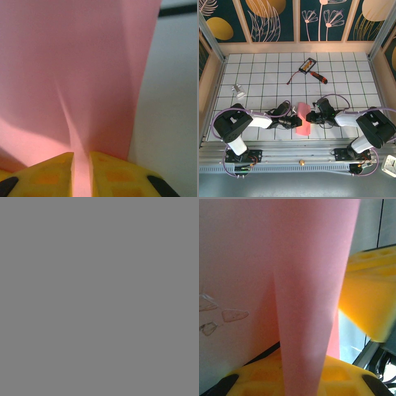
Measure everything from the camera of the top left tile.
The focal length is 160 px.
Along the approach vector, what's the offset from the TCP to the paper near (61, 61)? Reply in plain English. Only counting the approach direction, the paper near (61, 61) is forward of the fingertip plane by 27 mm.
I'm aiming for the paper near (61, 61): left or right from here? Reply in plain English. To grasp the paper near (61, 61), the jaws have to slide left.
